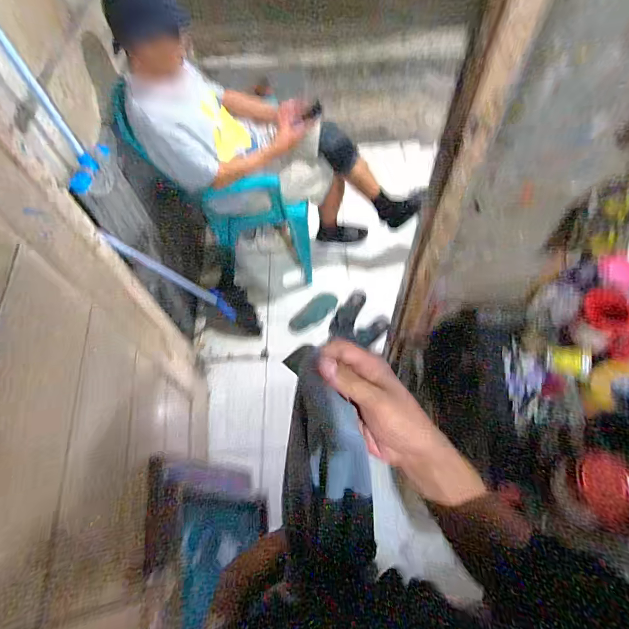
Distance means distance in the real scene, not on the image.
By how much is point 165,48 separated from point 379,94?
1.43 m

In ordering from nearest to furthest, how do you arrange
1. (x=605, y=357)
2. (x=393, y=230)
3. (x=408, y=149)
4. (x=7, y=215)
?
(x=7, y=215), (x=605, y=357), (x=393, y=230), (x=408, y=149)

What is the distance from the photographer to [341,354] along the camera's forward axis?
12.82 inches

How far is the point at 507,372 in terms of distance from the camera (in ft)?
2.97

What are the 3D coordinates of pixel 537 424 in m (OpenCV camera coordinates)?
(0.492, 0.243, 0.839)

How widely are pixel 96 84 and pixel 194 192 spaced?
15.77 inches

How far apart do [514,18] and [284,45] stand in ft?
6.49

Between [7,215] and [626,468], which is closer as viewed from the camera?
[7,215]

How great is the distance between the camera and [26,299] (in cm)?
62.8

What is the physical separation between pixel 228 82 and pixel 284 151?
109.7 centimetres

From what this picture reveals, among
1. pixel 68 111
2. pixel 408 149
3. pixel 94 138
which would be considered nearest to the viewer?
pixel 68 111

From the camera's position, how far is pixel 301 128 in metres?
1.34

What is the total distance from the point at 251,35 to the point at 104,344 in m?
1.99

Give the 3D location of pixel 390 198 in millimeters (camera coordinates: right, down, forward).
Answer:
(312, -474, 1552)

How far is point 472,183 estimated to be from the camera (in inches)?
28.42

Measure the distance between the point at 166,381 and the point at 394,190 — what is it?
5.512 feet

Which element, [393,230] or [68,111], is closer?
[68,111]

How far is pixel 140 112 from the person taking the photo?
3.821 feet

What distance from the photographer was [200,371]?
1.57m

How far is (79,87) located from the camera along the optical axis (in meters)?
1.01

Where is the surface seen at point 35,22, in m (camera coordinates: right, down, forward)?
(-0.654, -0.686, 0.886)

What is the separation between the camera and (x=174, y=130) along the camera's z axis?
3.983ft
